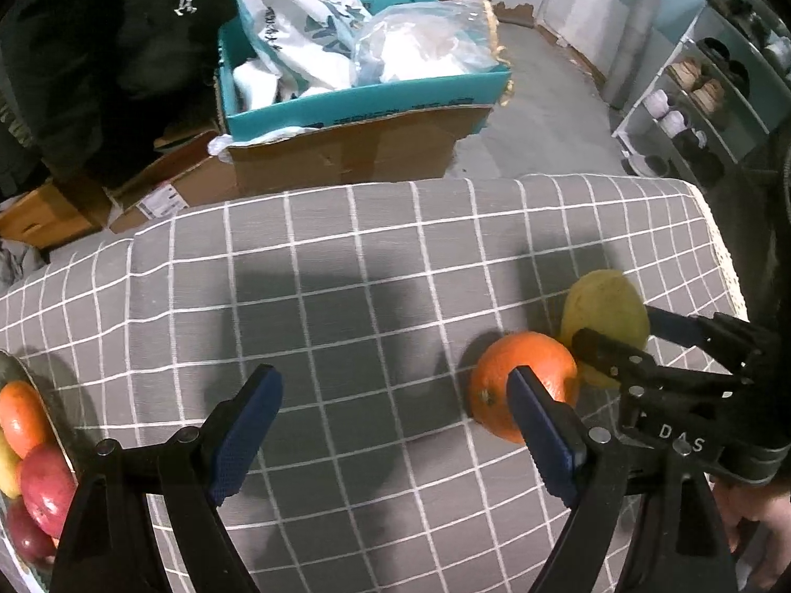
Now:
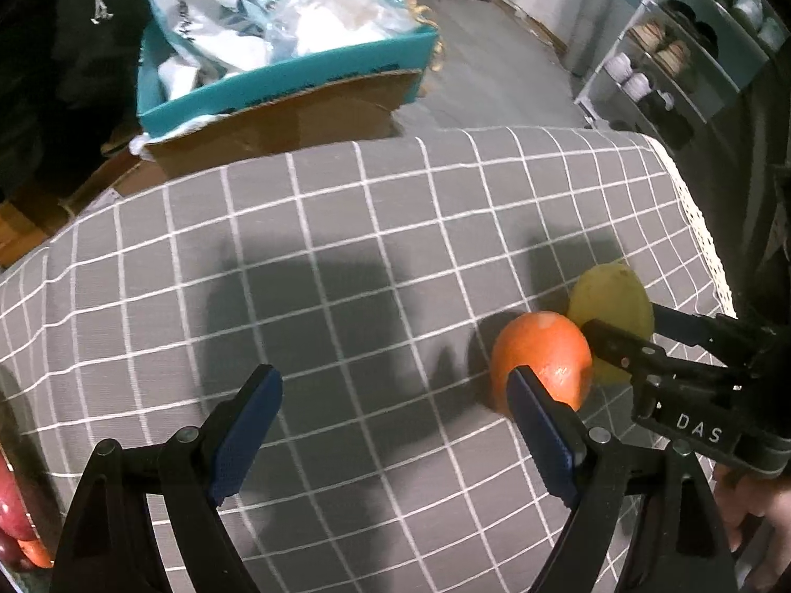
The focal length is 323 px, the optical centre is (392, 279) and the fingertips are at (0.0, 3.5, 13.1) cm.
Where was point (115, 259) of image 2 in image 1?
[223, 261]
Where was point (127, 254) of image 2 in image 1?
[236, 258]
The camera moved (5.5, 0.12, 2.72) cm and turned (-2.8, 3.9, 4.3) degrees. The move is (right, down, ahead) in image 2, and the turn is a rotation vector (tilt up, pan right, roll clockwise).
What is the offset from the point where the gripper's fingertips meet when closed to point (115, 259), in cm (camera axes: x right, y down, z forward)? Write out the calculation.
Match in image 1: (223, 261)
Lens distortion: too large to triangulate
Depth: about 14.4 cm
Right of the camera: about -17.1 cm
Down from the camera: about -1.2 cm
From the fingertips = (right, down, depth) - fingertips = (-17.1, -1.2, 14.4) - (0.0, 3.5, 13.1) = (-17.1, -4.7, 1.3) cm
If I closed now, would that point be between the fingertips? no
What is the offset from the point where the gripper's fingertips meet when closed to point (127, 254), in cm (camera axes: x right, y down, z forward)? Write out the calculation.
Match in image 1: (236, 258)
Lens distortion: too large to triangulate
Depth: about 14.8 cm
Right of the camera: about -16.3 cm
Down from the camera: about -1.5 cm
From the fingertips = (right, down, depth) - fingertips = (-16.3, -1.5, 14.8) - (0.0, 3.5, 13.1) = (-16.3, -5.0, 1.7) cm
If I closed now, would that point be between the fingertips? no
